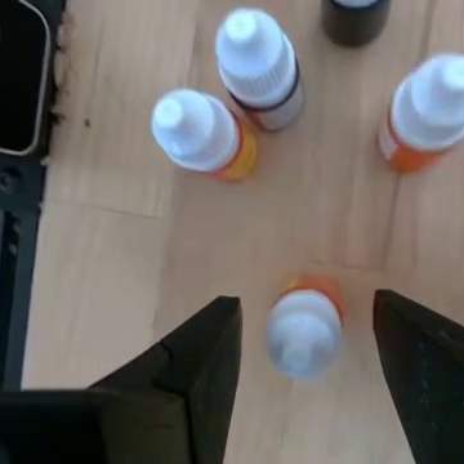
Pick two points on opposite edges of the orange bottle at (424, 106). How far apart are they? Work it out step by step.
Physical size ≈ 1.7 cm
Opposite edges: (401, 83), (459, 141)
Apparent size = √((459 - 401)² + (141 - 83)²) = 82 px
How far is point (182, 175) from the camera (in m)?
0.13
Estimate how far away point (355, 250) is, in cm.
12.3
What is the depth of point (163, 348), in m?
0.07
